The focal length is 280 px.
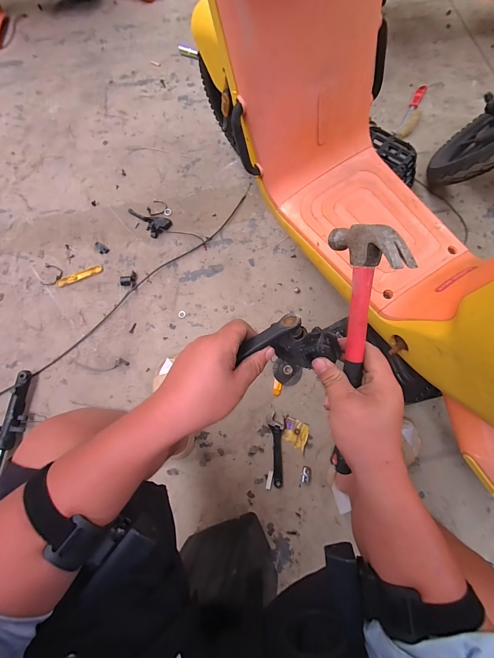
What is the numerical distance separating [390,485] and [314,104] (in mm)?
653

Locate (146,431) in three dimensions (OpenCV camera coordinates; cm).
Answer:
(-9.0, 9.2, 25.1)

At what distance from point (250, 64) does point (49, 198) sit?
2.955 ft

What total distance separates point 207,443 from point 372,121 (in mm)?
1303

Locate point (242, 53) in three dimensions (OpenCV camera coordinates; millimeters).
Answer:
(-7, -434, 441)

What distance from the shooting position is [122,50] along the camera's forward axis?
3.899ft

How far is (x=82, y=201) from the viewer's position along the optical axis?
1002 mm

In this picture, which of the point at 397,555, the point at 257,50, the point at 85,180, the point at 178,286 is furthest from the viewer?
the point at 85,180

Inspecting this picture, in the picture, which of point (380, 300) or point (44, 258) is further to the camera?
point (44, 258)

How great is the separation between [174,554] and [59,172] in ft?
4.088

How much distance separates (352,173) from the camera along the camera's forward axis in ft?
2.181

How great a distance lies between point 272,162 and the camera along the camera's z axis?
0.599m

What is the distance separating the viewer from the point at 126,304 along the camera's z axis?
2.957ft

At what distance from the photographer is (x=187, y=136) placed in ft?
3.511

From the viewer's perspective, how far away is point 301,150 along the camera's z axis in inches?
23.76

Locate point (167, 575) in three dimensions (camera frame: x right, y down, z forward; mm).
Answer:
(-99, 306, 347)

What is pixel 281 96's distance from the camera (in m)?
0.510

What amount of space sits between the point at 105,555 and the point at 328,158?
78.0cm

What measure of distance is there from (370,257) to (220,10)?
0.441m

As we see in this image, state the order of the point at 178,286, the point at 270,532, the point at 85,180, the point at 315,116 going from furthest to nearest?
1. the point at 85,180
2. the point at 178,286
3. the point at 270,532
4. the point at 315,116

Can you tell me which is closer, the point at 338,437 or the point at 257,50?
the point at 338,437

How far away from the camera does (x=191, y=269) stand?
93.5 cm

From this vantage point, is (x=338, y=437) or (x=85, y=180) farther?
(x=85, y=180)
